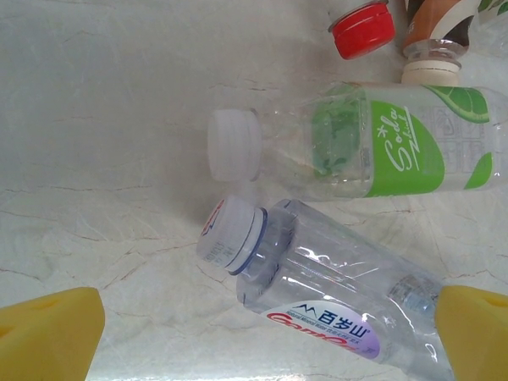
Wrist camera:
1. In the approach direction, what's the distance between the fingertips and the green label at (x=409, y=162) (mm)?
68mm
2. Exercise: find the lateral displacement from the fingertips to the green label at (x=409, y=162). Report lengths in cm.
6.3cm to the right
